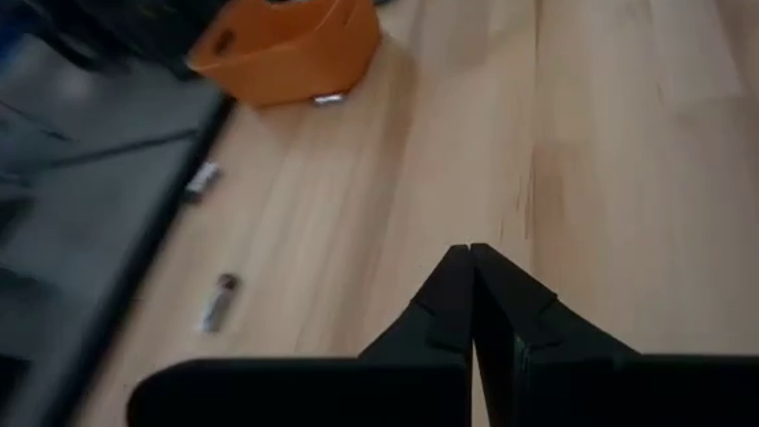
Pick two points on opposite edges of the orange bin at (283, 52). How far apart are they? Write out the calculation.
True size: about 20.8 cm
Edges: (193, 68), (376, 19)
Size in pixels = sqrt((376 - 193)^2 + (68 - 19)^2) = 189 px
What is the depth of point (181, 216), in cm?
46.7
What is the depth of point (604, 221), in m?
0.26
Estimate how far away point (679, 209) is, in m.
0.25
